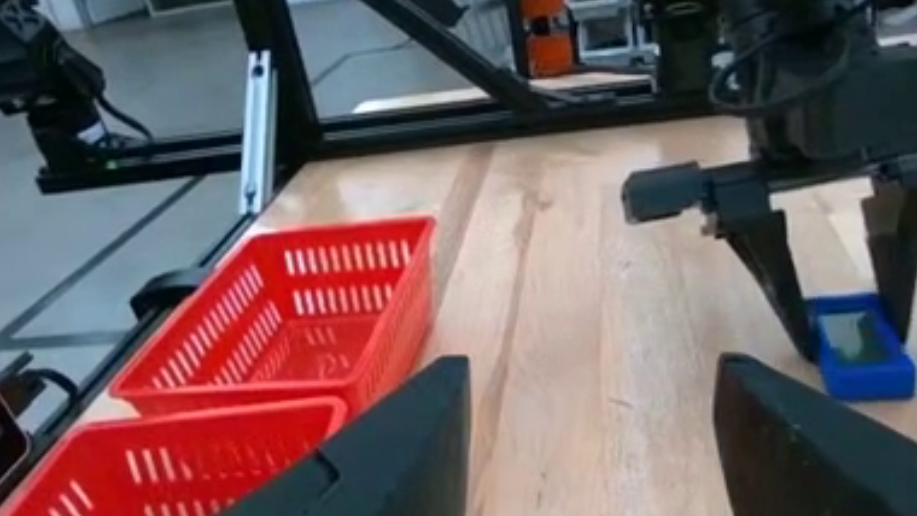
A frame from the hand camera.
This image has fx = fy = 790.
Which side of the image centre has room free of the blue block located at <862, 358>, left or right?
left
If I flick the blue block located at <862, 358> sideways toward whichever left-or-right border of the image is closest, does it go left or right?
right
